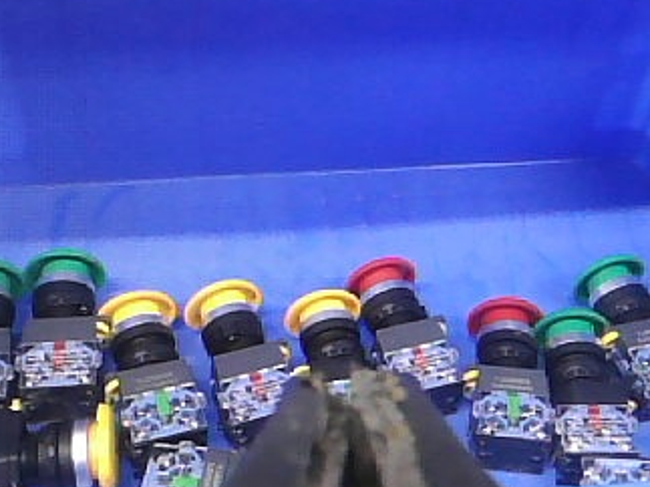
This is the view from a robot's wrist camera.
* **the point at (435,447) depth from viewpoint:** 102 mm
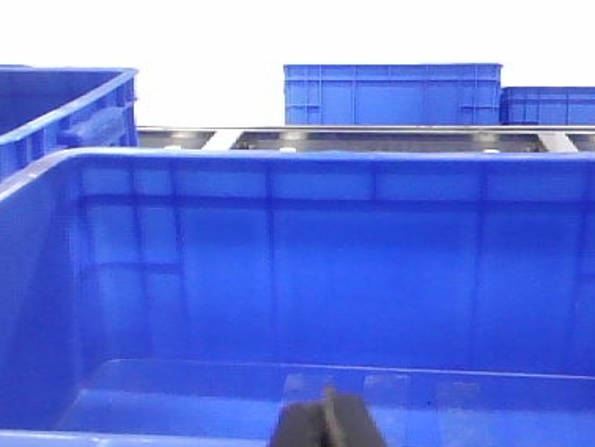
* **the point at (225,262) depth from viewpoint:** 533 mm
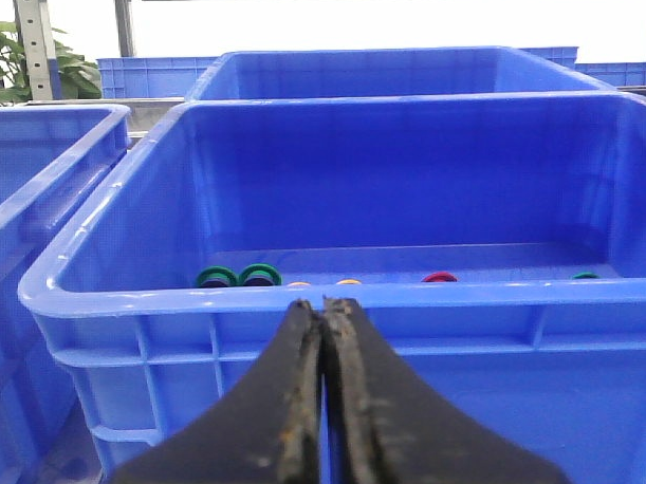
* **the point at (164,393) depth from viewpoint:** 229 mm
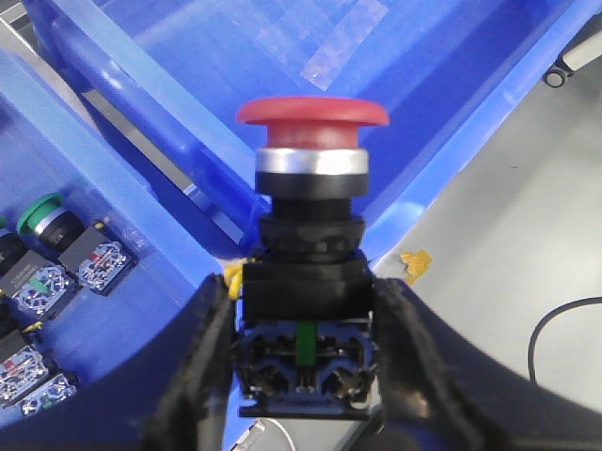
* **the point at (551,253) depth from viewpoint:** 1305 mm
